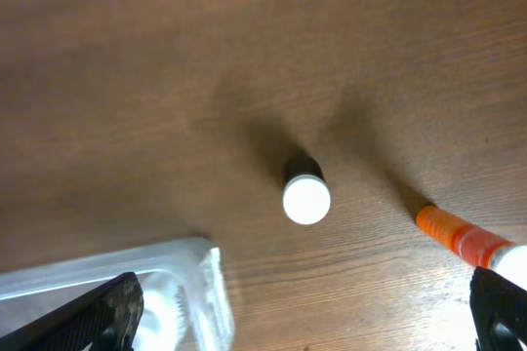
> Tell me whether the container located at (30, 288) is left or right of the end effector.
left
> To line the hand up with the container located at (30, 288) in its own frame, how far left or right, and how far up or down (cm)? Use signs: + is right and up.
-19.0, -9.7
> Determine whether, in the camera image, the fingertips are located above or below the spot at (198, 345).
above
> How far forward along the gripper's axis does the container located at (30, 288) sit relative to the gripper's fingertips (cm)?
9.8
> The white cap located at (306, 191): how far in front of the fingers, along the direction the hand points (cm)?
10.4
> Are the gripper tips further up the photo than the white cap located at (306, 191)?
no
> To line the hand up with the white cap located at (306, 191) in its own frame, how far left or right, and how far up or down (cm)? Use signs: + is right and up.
0.8, -2.1
